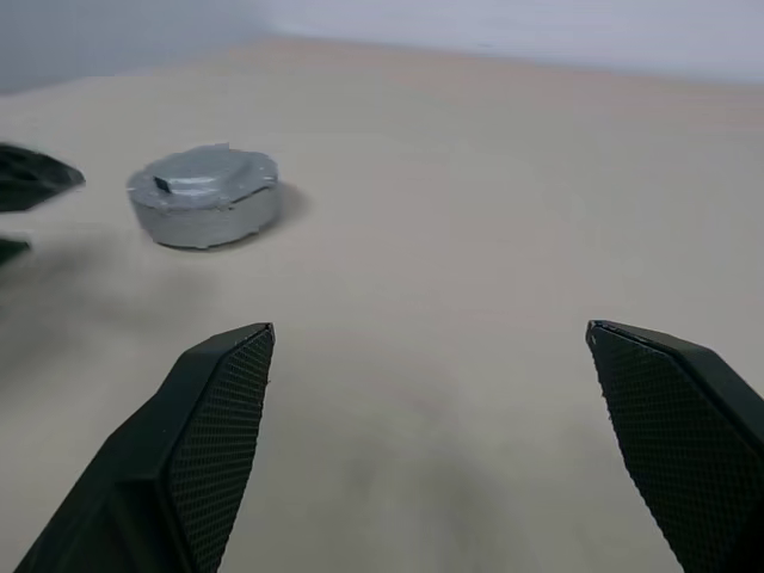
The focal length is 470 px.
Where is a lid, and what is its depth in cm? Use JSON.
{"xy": [205, 210], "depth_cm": 25.5}
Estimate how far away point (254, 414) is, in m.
0.091
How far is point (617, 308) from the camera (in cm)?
20.9
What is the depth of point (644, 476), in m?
0.082
